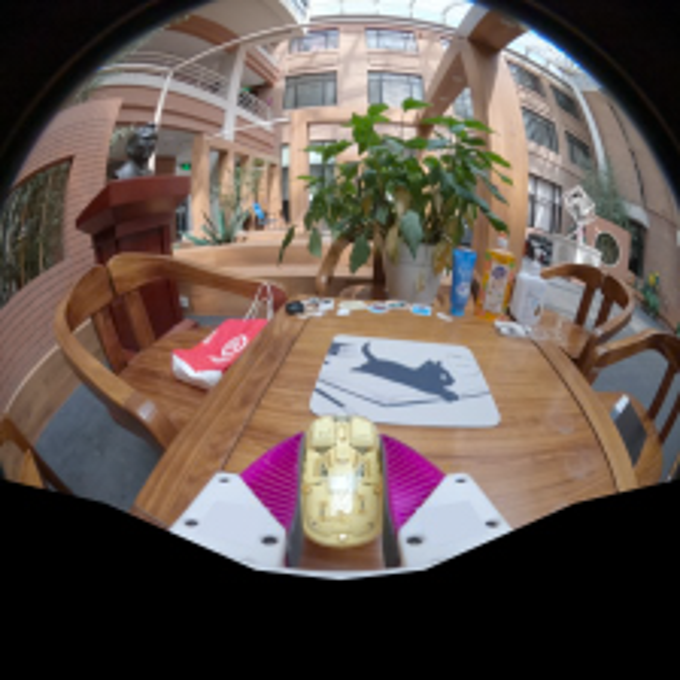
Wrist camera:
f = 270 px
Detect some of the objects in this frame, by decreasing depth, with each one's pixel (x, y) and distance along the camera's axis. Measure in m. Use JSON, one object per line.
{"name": "green potted plant", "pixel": [414, 201], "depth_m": 0.987}
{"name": "red and white bag", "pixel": [201, 365], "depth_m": 0.593}
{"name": "wooden chair", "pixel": [141, 393], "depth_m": 0.572}
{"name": "blue bottle", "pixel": [462, 259], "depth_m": 0.543}
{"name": "orange bottle", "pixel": [499, 265], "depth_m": 0.517}
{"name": "white mat with cat", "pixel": [387, 380], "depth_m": 0.383}

